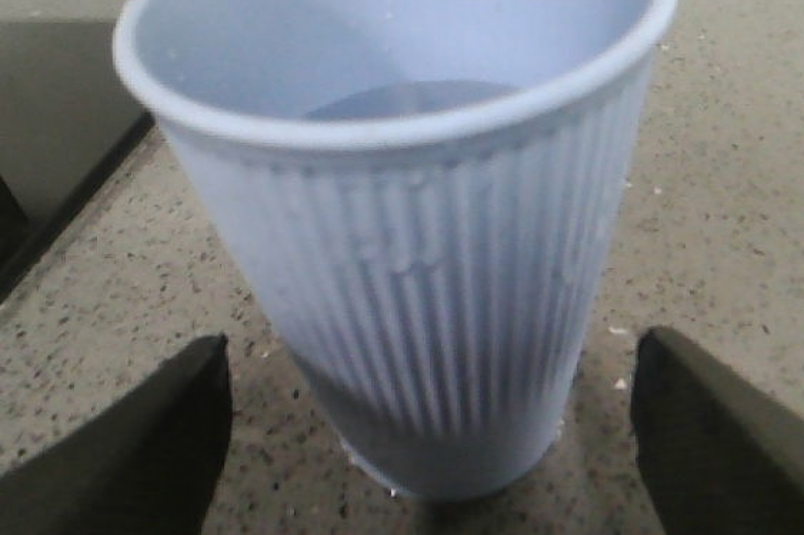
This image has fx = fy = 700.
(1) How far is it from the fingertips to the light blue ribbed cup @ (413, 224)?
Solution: The distance separating the light blue ribbed cup @ (413, 224) from the fingertips is 41 mm.
